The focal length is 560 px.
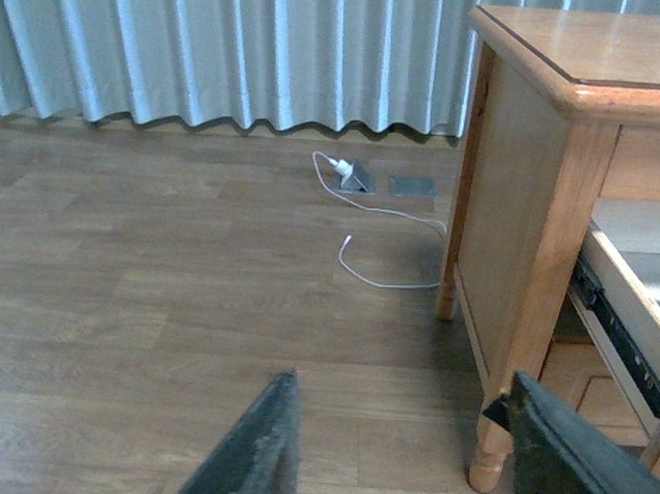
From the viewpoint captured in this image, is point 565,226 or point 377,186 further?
point 377,186

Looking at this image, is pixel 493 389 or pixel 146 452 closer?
pixel 493 389

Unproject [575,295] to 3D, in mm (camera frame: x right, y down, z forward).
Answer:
(224, 45, 503)

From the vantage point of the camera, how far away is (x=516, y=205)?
1.874ft

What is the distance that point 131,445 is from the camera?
2.425 ft

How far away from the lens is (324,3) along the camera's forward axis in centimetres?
162.6

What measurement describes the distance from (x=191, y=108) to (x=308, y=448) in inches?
51.34

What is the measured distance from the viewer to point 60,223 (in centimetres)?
127.0

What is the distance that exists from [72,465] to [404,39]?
4.671ft

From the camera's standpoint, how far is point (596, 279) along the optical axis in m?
0.463

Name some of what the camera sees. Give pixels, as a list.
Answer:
- thin white cord [376,283]

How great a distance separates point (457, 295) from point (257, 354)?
356mm

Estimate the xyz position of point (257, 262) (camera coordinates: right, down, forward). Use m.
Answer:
(-0.149, 0.033, 1.151)

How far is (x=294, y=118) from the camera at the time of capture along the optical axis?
180.3cm

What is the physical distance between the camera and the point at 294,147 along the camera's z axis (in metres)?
1.731

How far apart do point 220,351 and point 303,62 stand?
1089 mm

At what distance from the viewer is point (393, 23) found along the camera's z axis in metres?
1.635

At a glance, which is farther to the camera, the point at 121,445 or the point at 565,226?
the point at 121,445
